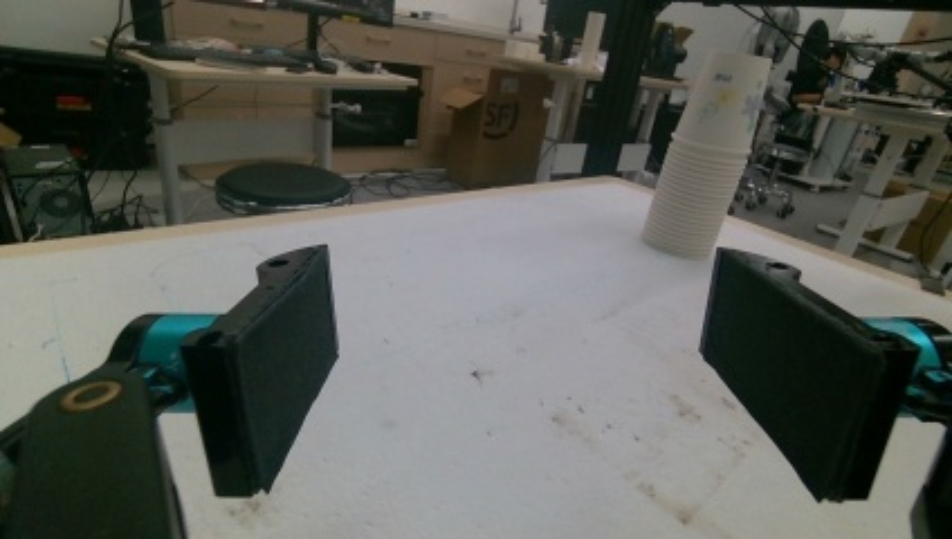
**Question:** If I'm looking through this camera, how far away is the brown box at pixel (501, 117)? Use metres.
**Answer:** Around 2.643 metres

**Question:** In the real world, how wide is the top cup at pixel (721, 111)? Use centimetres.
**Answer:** Around 5.9 centimetres

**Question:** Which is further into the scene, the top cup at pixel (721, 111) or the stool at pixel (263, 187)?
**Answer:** The stool

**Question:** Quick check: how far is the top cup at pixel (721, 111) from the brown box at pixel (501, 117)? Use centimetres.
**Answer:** Around 231.7 centimetres

